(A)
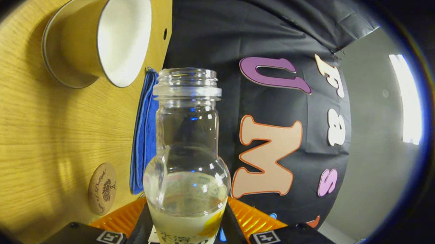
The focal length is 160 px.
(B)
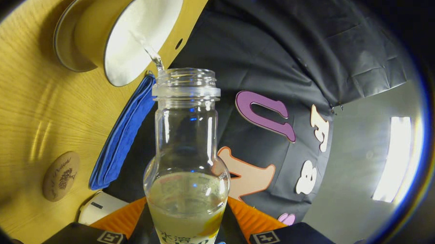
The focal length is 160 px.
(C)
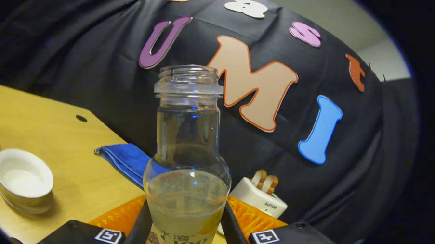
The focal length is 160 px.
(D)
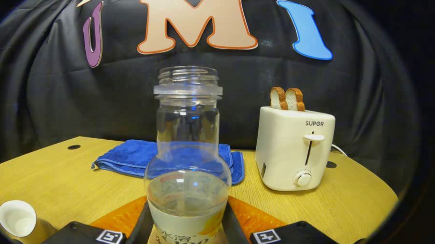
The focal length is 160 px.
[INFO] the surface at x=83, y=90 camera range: 17 in
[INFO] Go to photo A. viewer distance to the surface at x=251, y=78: 24 in
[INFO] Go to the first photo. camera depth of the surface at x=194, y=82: 3 in
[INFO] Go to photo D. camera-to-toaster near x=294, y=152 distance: 9 in
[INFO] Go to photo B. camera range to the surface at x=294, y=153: 31 in
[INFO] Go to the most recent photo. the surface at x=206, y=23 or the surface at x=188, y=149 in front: The surface at x=188, y=149
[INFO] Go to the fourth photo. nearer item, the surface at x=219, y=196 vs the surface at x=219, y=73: The surface at x=219, y=196
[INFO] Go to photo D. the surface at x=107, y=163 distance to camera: 11 in
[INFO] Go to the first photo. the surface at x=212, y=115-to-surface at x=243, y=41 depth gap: 23 in
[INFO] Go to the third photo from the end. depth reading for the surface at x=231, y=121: 25 in
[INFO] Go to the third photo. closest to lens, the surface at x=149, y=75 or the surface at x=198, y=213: The surface at x=198, y=213
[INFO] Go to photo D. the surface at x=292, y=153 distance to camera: 9 in
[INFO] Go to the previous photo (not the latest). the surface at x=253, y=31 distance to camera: 24 in
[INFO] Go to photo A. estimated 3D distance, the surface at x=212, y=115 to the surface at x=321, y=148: 35 in
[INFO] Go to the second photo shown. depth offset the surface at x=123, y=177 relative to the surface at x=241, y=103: -9 in
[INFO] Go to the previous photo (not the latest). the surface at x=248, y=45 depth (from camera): 23 in
